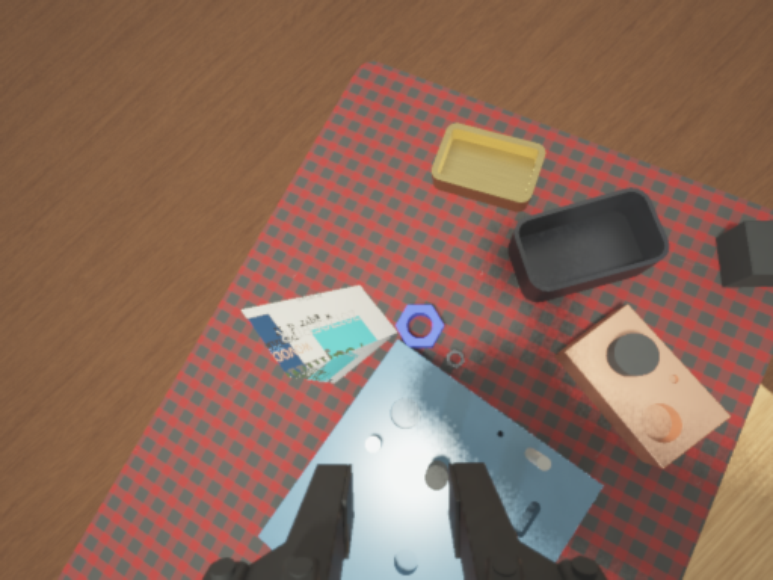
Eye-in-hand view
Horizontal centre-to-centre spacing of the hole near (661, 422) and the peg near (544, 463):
0.085 meters
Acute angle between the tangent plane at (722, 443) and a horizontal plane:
0°
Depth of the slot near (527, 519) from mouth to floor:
0.011 meters
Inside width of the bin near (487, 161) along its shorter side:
0.043 meters
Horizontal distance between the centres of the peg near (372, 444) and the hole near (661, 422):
0.193 meters
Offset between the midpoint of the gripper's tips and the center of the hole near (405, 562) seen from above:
0.087 meters
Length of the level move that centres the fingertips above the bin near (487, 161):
0.218 meters
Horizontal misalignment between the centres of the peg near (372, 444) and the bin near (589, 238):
0.213 meters
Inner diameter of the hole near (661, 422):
0.025 meters
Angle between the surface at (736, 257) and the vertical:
0°
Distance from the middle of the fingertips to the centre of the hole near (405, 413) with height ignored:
0.024 meters
